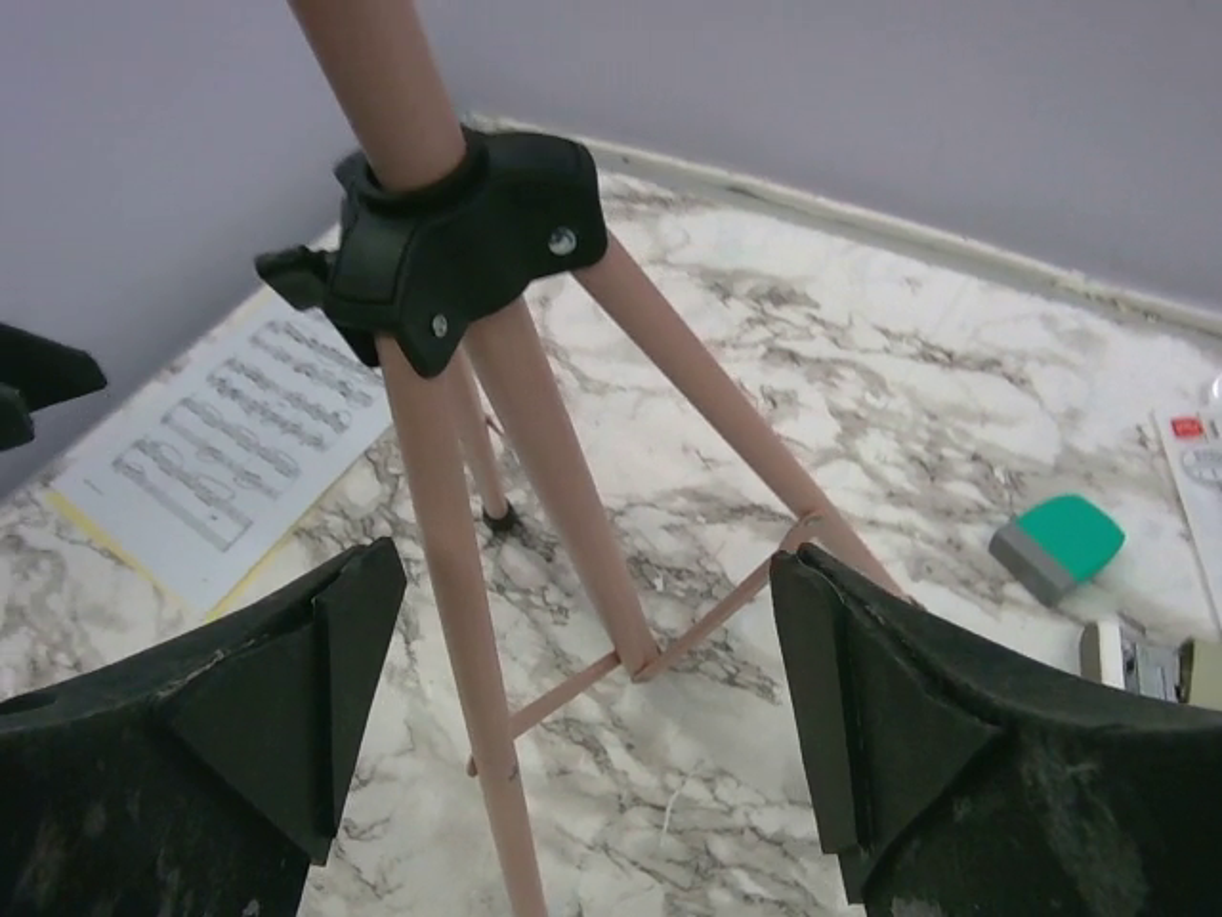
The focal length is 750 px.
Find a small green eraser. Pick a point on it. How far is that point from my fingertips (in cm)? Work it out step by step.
Where the fingertips would meet: pixel (587, 562), depth: about 14.9 cm
Small green eraser: pixel (1054, 549), depth: about 37.2 cm
Ahead = object depth - fingertip depth = 37.2 - 14.9 = 22.3 cm
Right of the fingertips: about 22.5 cm
Down from the fingertips: about 2.3 cm
Straight-line distance = sqrt(ahead^2 + right^2 + down^2) = sqrt(22.3^2 + 22.5^2 + 2.3^2) = 31.8 cm
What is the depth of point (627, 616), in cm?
27.5
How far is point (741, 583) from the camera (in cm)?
38.7
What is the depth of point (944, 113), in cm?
48.0
